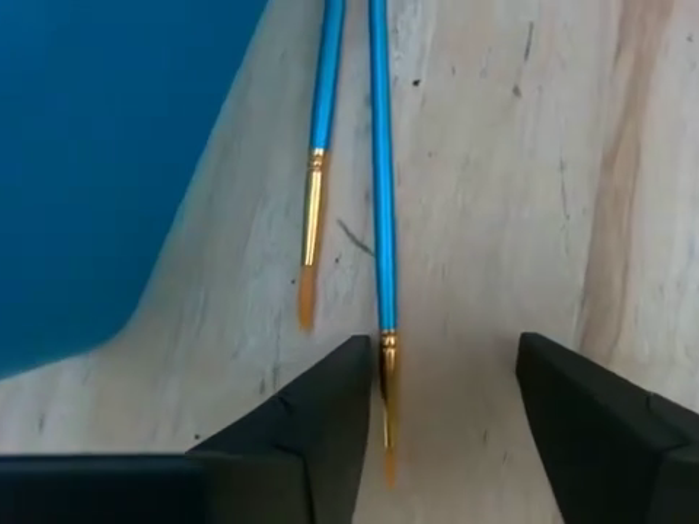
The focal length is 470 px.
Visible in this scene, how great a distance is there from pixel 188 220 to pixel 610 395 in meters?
0.09

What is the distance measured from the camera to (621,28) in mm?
95

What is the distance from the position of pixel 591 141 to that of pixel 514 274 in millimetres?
32

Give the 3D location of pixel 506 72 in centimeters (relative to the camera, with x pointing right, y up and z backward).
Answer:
(3.4, 4.1, -9.8)

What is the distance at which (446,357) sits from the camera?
96 millimetres

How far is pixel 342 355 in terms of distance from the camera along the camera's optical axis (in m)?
0.09

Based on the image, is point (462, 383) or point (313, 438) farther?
point (462, 383)

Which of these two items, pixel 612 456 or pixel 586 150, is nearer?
pixel 612 456

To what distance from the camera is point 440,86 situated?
0.327 ft

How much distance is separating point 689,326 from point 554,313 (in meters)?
0.03

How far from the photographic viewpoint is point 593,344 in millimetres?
92

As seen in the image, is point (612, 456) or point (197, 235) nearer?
point (612, 456)

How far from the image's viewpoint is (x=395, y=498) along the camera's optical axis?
0.10 metres

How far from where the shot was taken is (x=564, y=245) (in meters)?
0.09

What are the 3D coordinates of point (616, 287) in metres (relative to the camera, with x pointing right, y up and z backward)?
(0.055, -0.005, -0.092)

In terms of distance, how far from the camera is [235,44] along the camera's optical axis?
10.0cm

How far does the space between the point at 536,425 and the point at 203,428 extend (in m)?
0.07

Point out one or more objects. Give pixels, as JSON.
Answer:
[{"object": "teal tray", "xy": [60, 173]}]
